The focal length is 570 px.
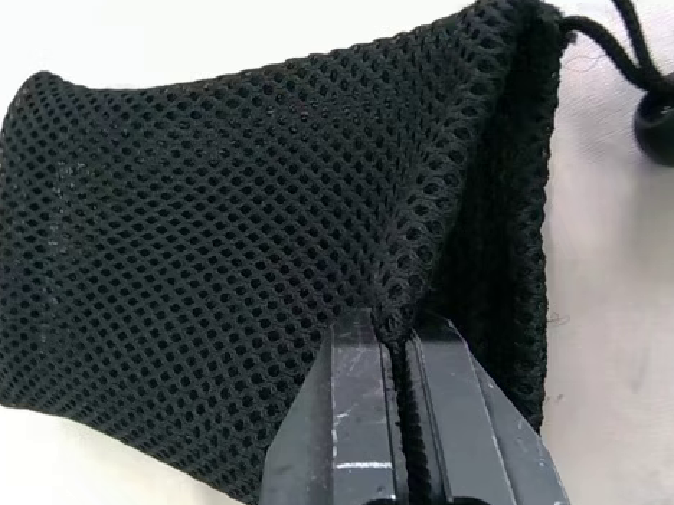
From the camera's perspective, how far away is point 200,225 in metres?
0.12

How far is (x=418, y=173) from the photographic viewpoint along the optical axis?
0.286 feet

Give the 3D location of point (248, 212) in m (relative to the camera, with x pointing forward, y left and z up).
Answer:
(0.118, 0.018, 0.008)

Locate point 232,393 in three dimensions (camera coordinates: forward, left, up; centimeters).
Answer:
(10.7, 2.0, -2.7)

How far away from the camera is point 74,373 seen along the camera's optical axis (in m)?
0.13

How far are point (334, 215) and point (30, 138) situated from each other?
3.27 inches

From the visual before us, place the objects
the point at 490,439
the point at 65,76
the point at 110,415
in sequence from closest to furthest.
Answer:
the point at 490,439 < the point at 110,415 < the point at 65,76

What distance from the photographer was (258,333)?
10.9 cm

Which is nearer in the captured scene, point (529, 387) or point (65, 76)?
point (529, 387)

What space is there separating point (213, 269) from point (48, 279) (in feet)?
0.16

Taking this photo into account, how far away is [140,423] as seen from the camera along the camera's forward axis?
119 mm

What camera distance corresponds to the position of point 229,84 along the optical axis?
0.12 meters

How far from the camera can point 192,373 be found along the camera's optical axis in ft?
0.37

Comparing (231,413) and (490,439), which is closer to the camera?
(490,439)

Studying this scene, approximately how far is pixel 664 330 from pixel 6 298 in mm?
147

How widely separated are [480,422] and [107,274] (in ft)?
0.32

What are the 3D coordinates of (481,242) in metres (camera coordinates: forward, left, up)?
(0.096, -0.024, 0.002)

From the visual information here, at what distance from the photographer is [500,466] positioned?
60mm

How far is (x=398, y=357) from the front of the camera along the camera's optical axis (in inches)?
3.03

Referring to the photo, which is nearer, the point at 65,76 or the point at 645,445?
the point at 645,445

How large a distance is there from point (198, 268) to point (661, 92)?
9.2 cm

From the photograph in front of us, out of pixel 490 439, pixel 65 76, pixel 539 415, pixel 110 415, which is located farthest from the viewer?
pixel 65 76

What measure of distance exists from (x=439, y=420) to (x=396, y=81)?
0.07 meters
